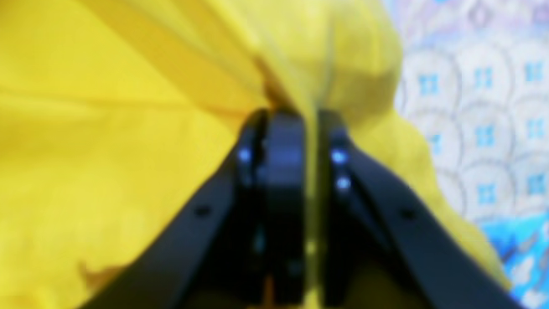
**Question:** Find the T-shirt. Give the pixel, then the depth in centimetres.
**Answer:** 17,119, 15.5 centimeters

